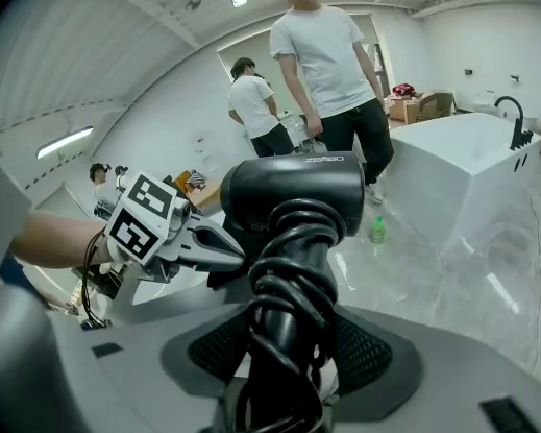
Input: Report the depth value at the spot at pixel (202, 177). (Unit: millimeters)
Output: 3609
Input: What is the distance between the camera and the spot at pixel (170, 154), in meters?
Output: 3.299
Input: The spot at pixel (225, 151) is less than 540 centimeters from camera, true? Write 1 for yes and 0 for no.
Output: 1
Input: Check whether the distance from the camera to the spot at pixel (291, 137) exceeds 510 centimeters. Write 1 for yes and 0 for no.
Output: 0
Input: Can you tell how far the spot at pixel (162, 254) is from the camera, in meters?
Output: 0.176
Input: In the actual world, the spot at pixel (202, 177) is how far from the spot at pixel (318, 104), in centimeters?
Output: 339.3
